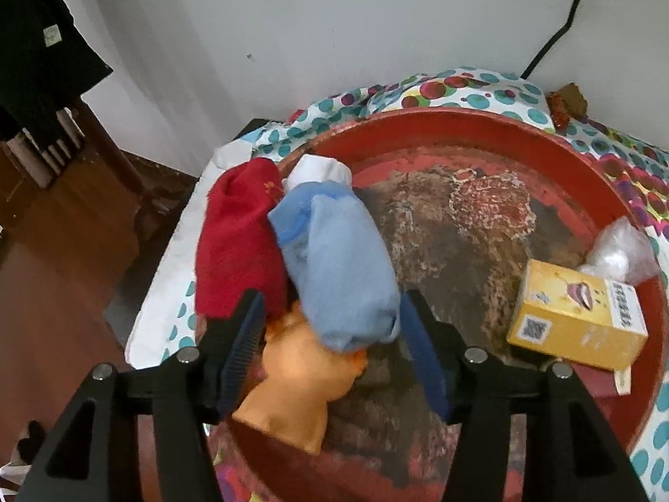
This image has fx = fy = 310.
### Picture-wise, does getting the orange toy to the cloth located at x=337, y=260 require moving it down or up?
up

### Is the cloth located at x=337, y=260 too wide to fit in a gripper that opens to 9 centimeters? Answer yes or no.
no

